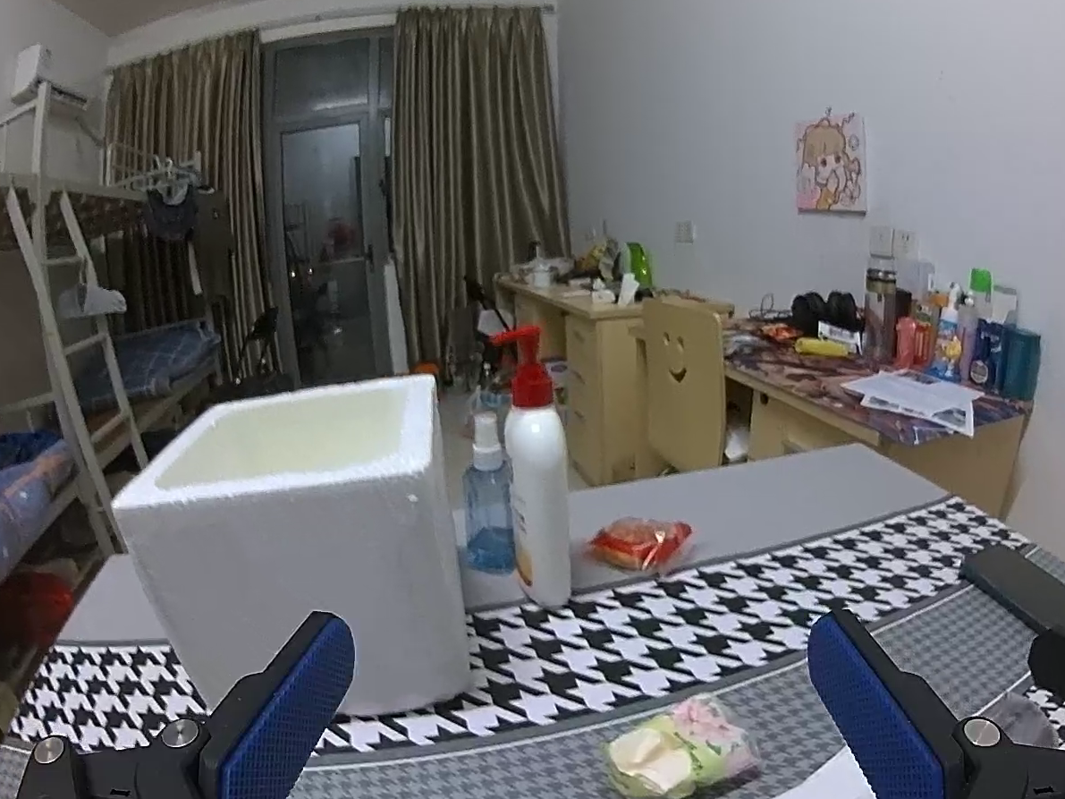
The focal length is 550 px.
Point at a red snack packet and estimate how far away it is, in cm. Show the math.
Pixel: (640, 543)
Edge pixels: (591, 540), (682, 547)
Span in the image = √((682 − 591)² + (547 − 540)²) = 91 px
True span ≈ 7.6 cm
Distance from the camera = focal length × true span / span in the image = 550 × 7.6 / 91 = 45.9 cm
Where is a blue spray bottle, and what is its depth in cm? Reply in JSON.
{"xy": [488, 503], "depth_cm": 42.5}
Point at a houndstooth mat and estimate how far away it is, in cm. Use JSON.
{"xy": [665, 637], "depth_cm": 36.2}
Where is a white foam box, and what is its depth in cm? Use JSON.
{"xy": [299, 539], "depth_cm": 23.3}
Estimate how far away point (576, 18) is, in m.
2.805
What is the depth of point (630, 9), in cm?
216.9
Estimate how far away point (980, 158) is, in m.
0.872
